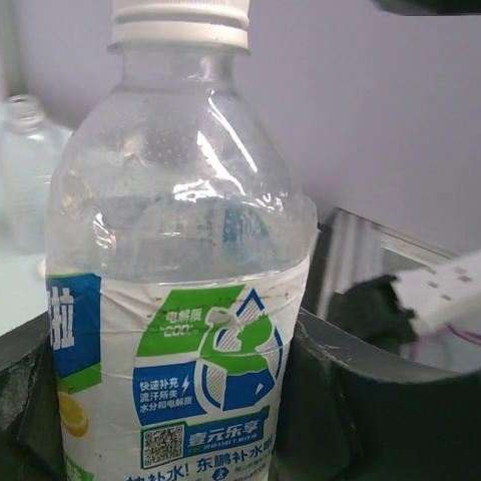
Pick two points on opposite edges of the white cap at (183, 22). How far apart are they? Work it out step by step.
Real size ≈ 3.1 cm
Edges: (114, 20), (248, 24)
Size in pixels = √((248 - 114)² + (24 - 20)²) = 134 px
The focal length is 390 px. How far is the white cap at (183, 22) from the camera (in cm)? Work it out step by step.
Depth = focal length · real size / size in pixels = 390 · 3.1 / 134 = 9.0 cm
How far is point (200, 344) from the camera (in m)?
0.084
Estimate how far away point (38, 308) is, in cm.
53.3
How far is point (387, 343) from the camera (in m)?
0.442
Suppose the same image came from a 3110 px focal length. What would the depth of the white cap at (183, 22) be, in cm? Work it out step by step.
Depth = focal length · real size / size in pixels = 3110 · 3.1 / 134 = 71.9 cm
